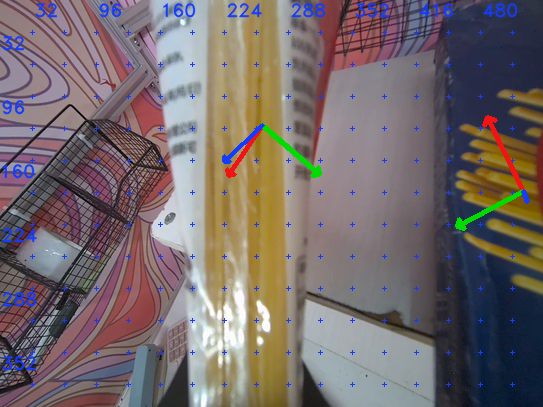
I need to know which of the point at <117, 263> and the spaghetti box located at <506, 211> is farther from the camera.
the point at <117, 263>

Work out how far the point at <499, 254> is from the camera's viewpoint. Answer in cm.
8.5 centimeters

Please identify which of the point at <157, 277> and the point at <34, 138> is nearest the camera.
the point at <34, 138>

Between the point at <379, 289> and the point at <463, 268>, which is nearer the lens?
the point at <463, 268>

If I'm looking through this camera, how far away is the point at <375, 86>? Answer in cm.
19.9 centimeters

